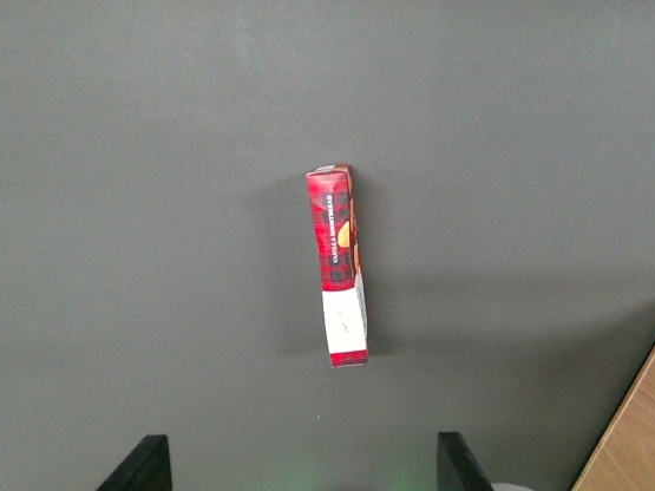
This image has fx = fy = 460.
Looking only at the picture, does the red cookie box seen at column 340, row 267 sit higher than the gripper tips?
Yes.
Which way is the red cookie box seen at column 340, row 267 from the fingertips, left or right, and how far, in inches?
Should be 0.8 inches to the right.
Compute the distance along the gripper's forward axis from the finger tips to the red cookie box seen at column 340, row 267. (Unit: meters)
0.319 meters along the approach axis.
